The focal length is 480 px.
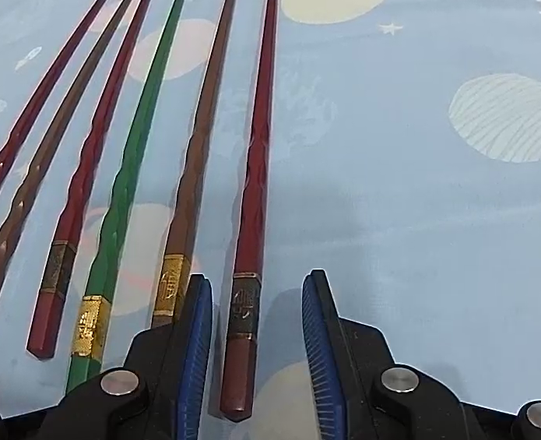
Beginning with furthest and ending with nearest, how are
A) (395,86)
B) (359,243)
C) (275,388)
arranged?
(395,86), (359,243), (275,388)

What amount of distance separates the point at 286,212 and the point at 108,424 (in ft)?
0.307

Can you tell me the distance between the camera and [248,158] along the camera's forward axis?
0.539 ft

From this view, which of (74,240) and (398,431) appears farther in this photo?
(74,240)

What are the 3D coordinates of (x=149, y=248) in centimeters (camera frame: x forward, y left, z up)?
(15.1, 3.9, -0.9)

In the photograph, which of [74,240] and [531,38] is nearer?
[74,240]

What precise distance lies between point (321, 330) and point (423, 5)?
172mm

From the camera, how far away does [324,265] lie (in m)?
0.138

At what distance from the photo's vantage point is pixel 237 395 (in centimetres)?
11.8

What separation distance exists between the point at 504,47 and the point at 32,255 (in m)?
0.204

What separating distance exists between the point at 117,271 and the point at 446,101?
0.129 m

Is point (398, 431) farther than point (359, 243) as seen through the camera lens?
No

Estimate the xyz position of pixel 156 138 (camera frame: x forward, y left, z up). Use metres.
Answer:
(0.180, 0.044, 0.031)

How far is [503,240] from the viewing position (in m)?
0.131

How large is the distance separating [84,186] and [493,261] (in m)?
0.140

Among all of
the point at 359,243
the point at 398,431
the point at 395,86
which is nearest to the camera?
the point at 398,431

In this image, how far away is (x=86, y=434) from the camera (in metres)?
0.066

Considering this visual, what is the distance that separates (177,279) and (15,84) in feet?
0.545

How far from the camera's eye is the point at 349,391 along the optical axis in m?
0.080

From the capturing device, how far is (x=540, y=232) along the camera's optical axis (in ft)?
0.424

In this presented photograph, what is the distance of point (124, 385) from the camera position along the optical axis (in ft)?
0.254

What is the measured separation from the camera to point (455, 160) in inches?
5.92

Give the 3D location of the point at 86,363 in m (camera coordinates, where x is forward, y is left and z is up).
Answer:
(0.126, 0.052, -0.042)
